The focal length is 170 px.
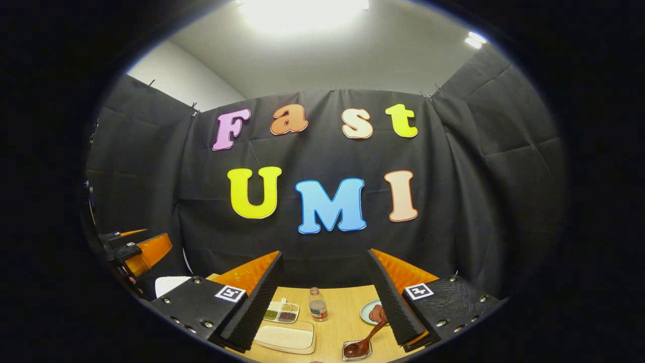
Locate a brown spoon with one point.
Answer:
[364, 343]

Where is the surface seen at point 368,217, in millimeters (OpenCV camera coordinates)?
(227, 191, 785)

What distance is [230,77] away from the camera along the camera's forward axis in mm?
1514

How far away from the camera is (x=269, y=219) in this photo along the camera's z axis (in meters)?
0.787

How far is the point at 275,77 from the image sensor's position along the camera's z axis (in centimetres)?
168.5

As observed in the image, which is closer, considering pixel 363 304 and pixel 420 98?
pixel 363 304

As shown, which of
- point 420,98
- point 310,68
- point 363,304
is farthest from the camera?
point 310,68

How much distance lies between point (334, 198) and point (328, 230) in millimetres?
187

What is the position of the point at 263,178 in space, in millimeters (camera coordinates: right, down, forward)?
(-324, -38, 823)

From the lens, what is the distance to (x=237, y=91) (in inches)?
71.48

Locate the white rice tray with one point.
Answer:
(284, 337)

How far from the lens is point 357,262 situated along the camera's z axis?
745 mm

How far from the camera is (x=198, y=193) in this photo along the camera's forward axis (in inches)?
30.39

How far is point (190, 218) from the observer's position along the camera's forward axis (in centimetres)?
74.7

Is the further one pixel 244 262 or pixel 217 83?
pixel 217 83

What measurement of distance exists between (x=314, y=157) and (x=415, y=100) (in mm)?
954

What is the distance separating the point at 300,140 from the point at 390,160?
522mm

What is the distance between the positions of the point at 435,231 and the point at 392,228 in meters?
0.279

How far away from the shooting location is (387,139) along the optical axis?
0.869m

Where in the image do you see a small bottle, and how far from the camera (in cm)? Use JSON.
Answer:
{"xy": [317, 305], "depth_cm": 39.2}
